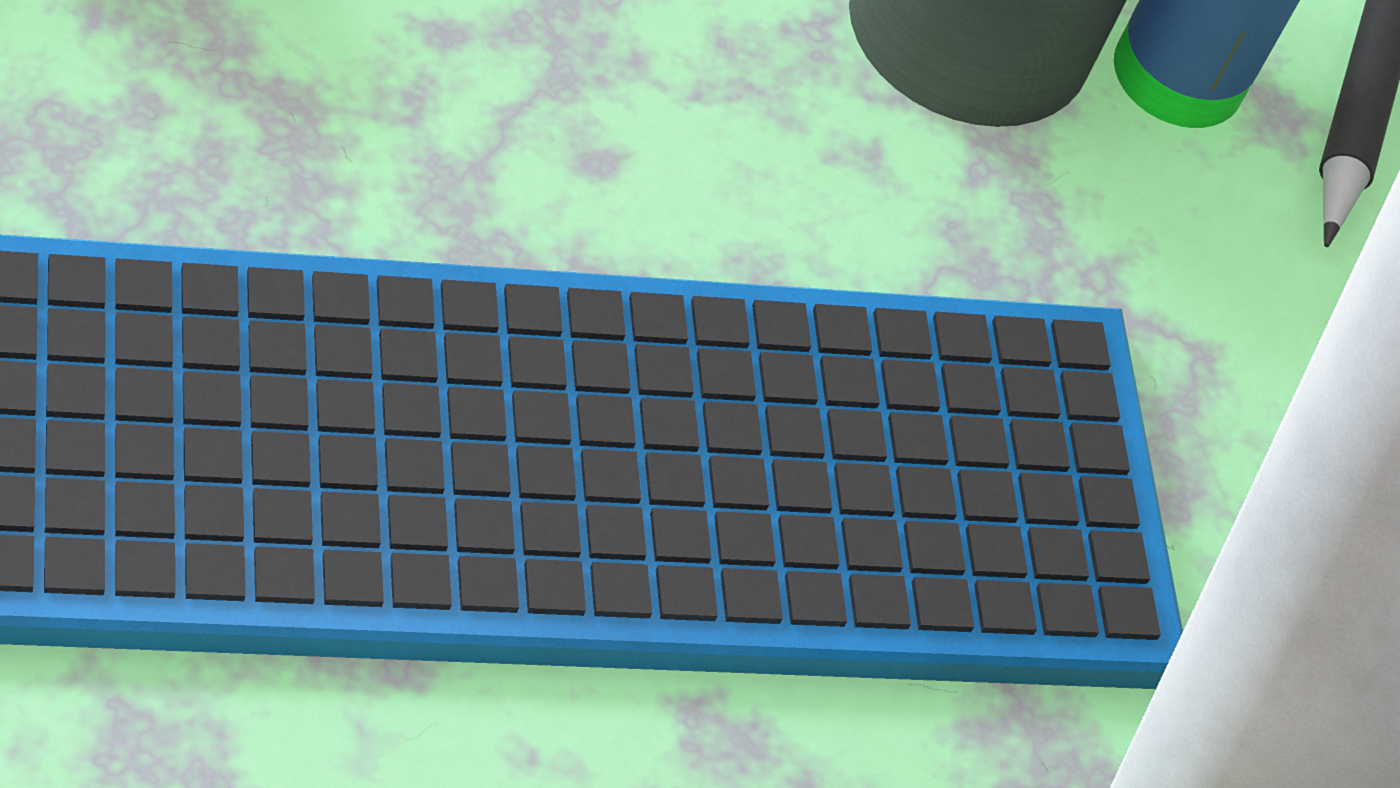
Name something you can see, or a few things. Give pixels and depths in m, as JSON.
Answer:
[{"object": "keyboard", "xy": [570, 470], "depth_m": 1.028}]

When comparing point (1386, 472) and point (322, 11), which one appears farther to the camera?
point (322, 11)

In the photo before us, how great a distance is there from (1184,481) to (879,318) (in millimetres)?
107

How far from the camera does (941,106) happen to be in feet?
3.799

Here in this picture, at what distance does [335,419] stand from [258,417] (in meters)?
0.022

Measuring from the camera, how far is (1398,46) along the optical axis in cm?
120.4

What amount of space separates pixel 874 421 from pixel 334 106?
19.4 centimetres

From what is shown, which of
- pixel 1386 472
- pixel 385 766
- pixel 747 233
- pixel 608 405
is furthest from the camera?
pixel 747 233

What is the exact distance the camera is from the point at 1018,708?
3.410 feet

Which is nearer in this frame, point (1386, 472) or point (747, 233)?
point (1386, 472)

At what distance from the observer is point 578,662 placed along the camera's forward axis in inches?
39.68

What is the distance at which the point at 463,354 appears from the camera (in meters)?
1.043

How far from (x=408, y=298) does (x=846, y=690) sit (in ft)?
0.561

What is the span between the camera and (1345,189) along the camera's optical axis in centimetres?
116.5

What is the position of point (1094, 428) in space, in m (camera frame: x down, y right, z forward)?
(0.010, 0.119, 1.082)

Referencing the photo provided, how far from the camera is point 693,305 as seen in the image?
1073 mm

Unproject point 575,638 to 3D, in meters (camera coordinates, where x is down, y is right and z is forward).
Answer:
(0.068, -0.035, 1.001)

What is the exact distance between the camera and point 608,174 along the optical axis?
111.5cm
